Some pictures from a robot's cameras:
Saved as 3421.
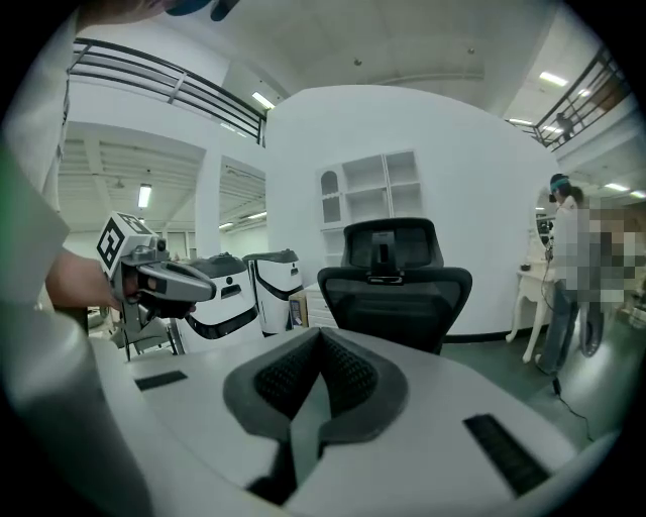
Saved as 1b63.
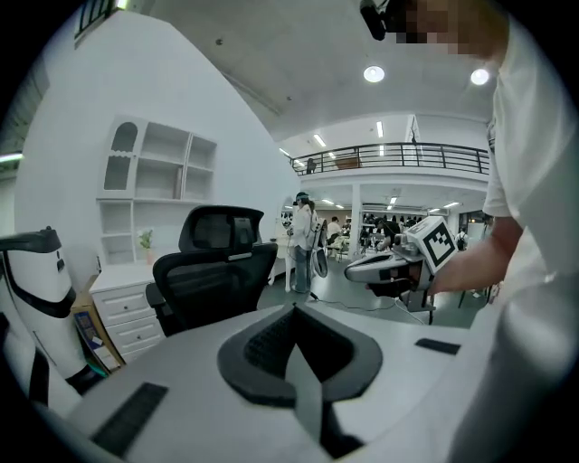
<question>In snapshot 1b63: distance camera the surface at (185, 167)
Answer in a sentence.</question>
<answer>The image puts the surface at (185, 167) at a depth of 0.94 m.</answer>
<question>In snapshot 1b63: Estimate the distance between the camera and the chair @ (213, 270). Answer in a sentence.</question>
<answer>Measured from the camera, the chair @ (213, 270) is 0.42 m away.</answer>
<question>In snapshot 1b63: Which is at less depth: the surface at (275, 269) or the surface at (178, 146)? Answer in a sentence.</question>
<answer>The nearer to the camera, of the surface at (275, 269) and the surface at (178, 146), is the surface at (178, 146).</answer>
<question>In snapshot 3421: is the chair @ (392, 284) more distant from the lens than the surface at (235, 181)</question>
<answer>No</answer>
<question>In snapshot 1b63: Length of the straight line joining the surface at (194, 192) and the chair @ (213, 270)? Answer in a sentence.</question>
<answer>The distance separating the surface at (194, 192) and the chair @ (213, 270) is roughly 1.18 m.</answer>
